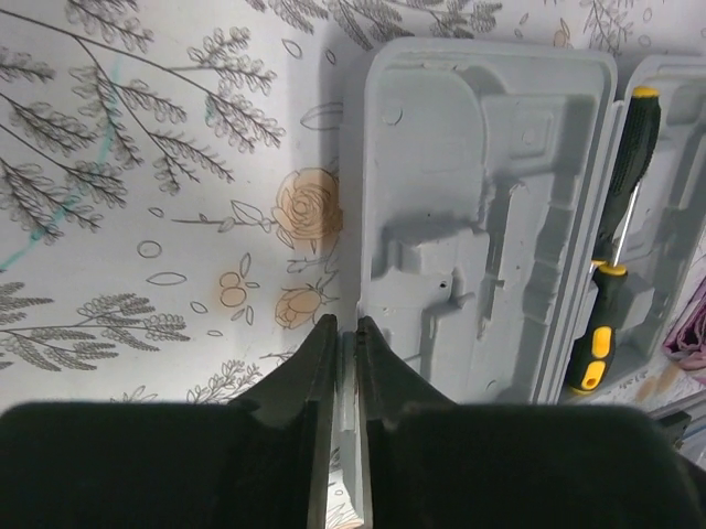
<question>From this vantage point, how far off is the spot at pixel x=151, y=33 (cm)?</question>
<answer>11.0 cm</answer>
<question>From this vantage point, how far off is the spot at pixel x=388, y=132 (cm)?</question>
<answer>15.1 cm</answer>
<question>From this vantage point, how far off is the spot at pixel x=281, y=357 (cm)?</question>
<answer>16.9 cm</answer>
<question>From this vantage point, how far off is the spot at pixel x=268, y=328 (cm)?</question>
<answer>16.1 cm</answer>
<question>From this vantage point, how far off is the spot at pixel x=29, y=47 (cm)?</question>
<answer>9.9 cm</answer>
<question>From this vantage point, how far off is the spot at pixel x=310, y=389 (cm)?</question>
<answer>8.3 cm</answer>
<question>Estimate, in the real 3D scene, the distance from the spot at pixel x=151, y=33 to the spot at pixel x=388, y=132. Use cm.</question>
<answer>7.7 cm</answer>
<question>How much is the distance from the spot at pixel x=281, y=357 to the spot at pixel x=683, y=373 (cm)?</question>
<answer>44.8 cm</answer>
